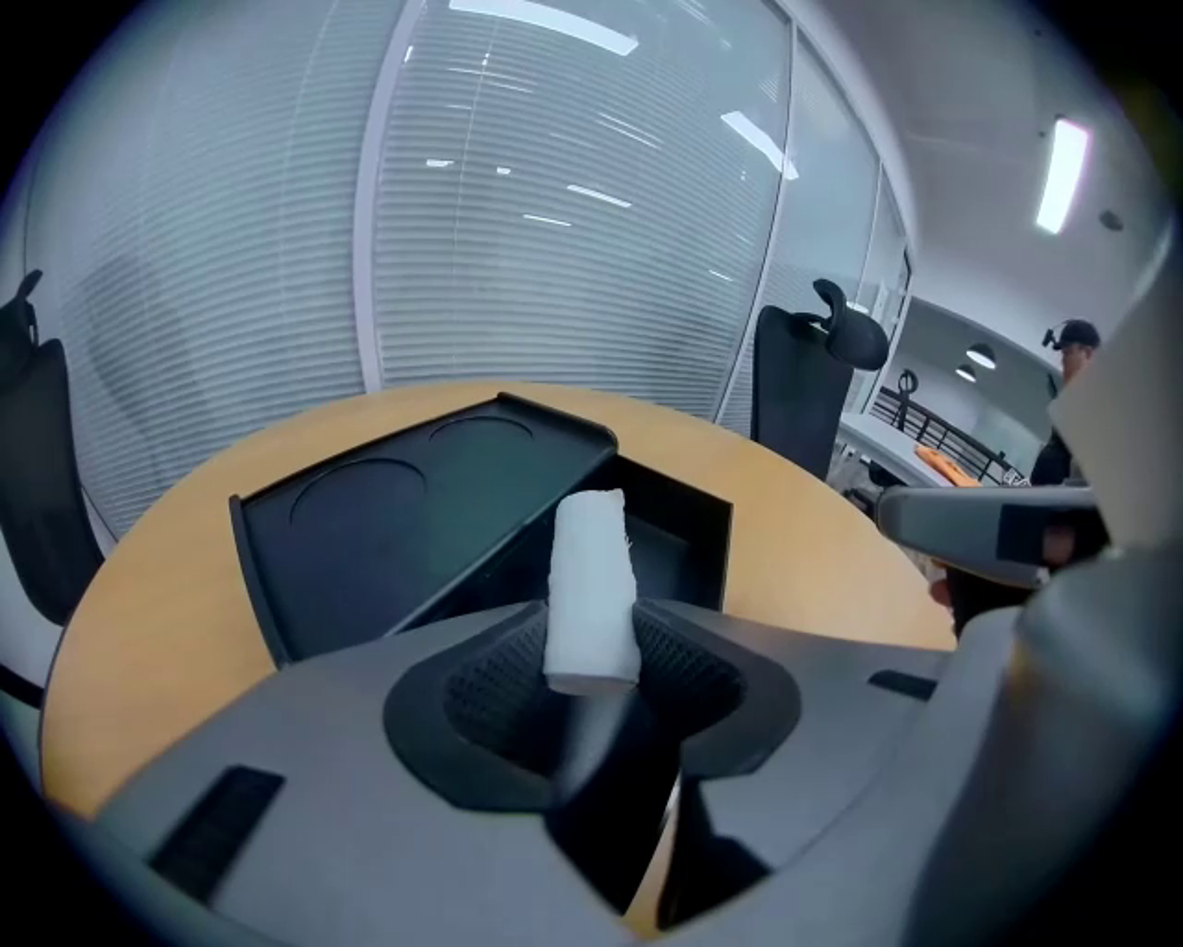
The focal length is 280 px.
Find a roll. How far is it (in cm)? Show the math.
Location: (592, 587)
Opposite edges: (547, 595), (636, 591)
Size in pixels = sqrt((636 - 547)^2 + (595 - 591)^2) = 89 px
True size: about 3.3 cm
Depth = focal length * true size / size in pixels = 280 * 3.3 / 89 = 10.4 cm
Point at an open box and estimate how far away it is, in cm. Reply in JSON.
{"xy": [673, 539], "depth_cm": 23.5}
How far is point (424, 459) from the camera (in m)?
0.17
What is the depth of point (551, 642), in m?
0.09
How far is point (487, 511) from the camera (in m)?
0.14
